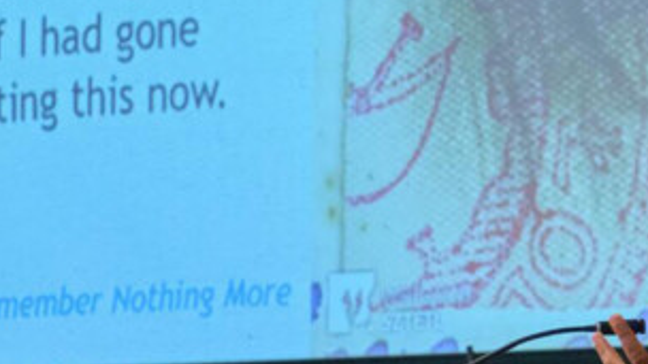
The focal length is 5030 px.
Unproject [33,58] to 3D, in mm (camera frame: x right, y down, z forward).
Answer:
(-577, -245, 9979)

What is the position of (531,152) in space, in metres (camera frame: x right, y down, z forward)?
(0.38, -0.05, 9.25)

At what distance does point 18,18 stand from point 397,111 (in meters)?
0.94

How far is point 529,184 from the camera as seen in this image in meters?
9.24

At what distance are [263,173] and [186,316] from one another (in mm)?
311

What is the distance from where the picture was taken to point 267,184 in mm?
9594

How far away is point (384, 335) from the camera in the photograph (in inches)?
365

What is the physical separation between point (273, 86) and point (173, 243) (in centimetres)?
36

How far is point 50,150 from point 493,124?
3.48 feet

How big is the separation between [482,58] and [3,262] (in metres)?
1.15

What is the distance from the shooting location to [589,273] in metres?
9.05

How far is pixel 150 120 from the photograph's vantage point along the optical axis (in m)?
9.80

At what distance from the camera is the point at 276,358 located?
937 centimetres

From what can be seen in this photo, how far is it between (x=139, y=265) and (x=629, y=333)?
4.62 metres

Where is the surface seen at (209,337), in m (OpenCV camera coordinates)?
(-0.22, 0.29, 9.50)

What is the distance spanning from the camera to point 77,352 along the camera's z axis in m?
9.70

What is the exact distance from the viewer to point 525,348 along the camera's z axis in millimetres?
9138

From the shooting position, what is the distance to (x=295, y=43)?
9.64m
